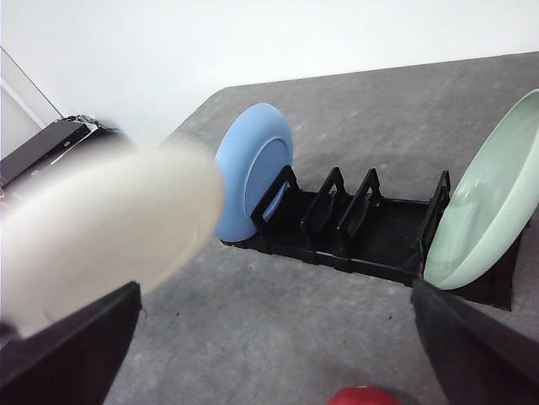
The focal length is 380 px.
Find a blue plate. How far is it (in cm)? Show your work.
Pixel: (255, 149)
Opposite edges: (216, 230), (278, 110)
Span in pixels = sqrt((278 - 216)^2 + (230 - 110)^2) = 135 px
Actual span: about 18.0 cm
Distance from the camera = focal length * actual span / span in pixels = 380 * 18.0 / 135 = 50.7 cm
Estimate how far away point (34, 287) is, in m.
0.275
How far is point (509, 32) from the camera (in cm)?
62.6
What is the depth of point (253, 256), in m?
0.564
